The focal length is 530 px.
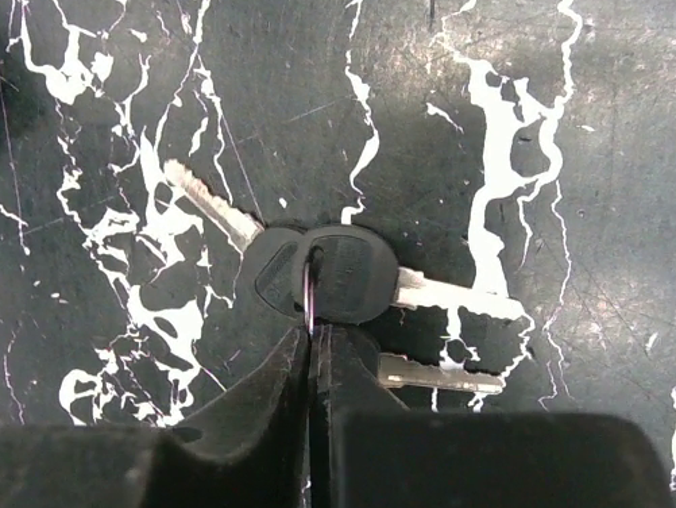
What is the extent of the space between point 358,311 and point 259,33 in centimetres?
8.0

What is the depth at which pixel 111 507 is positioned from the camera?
30 mm

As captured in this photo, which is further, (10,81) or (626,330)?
(10,81)

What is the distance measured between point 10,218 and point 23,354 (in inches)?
2.02

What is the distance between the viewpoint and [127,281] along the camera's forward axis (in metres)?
0.174

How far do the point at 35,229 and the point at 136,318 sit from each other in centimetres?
4.5

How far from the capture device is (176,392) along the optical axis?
0.180m

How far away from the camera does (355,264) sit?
0.146 m

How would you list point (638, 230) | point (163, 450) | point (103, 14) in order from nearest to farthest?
point (163, 450), point (638, 230), point (103, 14)

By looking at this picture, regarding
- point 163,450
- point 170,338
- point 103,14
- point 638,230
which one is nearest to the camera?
point 163,450

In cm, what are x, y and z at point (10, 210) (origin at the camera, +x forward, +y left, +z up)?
(17.8, 11.0, 1.5)

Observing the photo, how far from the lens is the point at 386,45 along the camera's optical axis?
137 millimetres

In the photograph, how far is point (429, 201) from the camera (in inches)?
5.67

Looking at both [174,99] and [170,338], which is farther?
[170,338]

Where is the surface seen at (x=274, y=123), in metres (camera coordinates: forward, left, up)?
(0.149, 0.018, 0.036)

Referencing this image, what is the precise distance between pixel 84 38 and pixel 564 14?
0.131 metres

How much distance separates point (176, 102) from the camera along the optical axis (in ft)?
0.507

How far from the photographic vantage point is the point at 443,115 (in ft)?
0.452

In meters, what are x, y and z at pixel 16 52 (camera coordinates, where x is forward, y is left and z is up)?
(0.163, 0.098, 0.061)

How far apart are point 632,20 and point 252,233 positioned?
0.110 metres

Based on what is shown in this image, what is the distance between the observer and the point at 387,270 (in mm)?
145

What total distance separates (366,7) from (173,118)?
2.47 inches

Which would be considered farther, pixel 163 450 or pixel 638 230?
pixel 638 230
